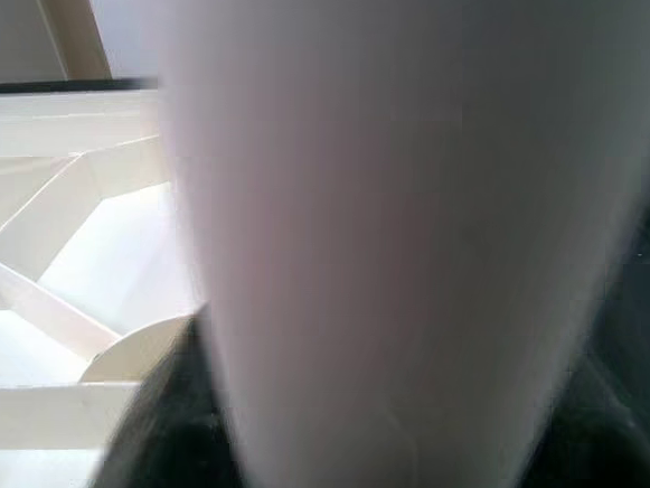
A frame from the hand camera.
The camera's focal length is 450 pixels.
camera-to-pixel x=265, y=130 distance: 0.050m
pixel x=246, y=113 z distance from camera: 0.051m
pixel x=171, y=399 distance from pixel x=265, y=130: 0.037m
pixel x=542, y=245 observed depth: 0.052m
distance camera to pixel x=247, y=141: 0.052m
